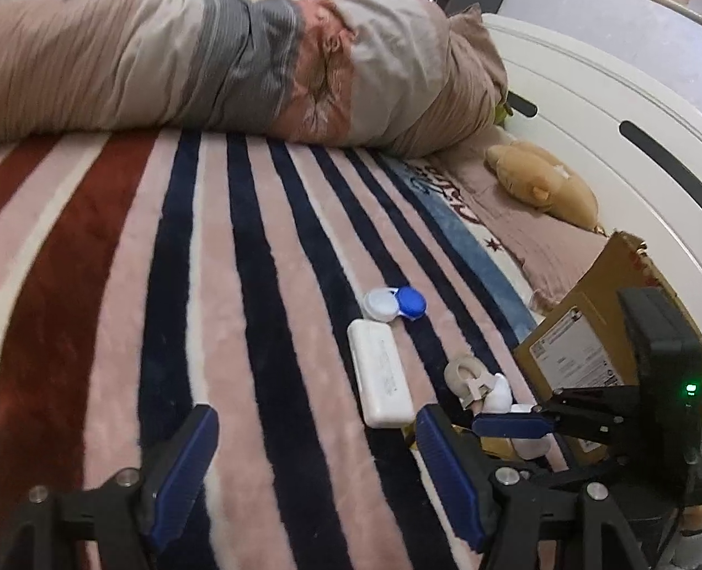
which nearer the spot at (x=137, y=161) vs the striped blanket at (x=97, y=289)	the striped blanket at (x=97, y=289)
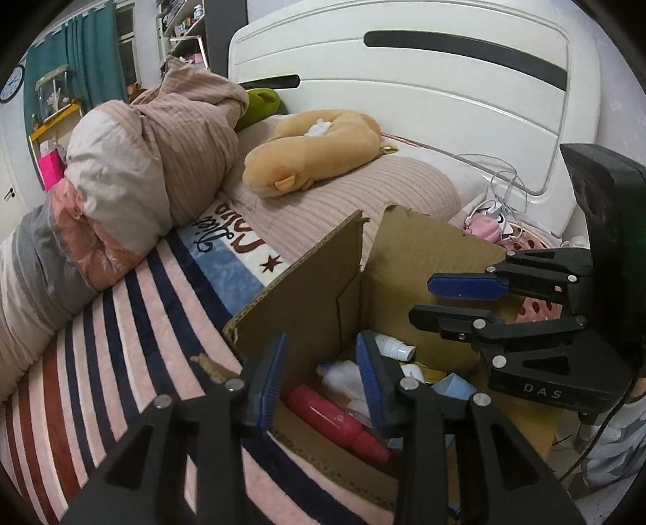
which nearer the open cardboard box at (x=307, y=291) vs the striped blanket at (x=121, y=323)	the open cardboard box
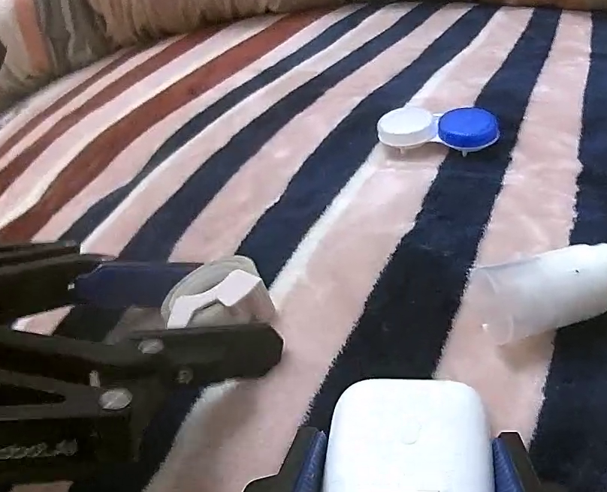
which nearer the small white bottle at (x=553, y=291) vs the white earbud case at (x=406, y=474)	the white earbud case
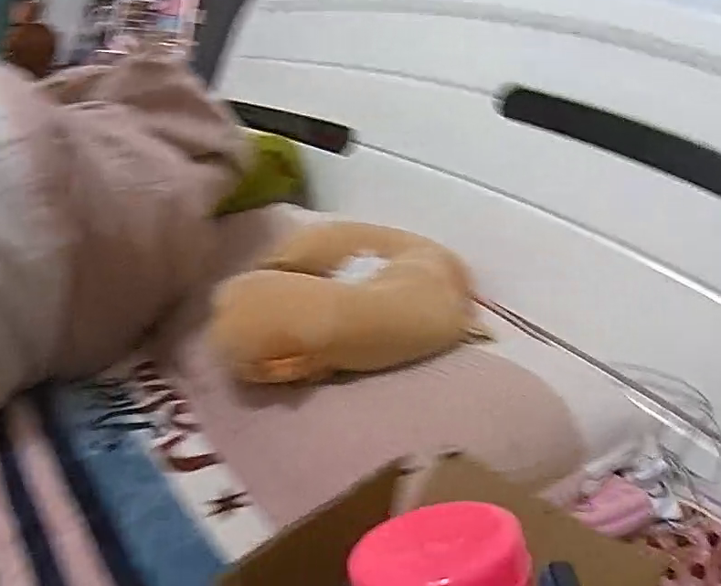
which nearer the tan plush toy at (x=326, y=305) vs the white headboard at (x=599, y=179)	the tan plush toy
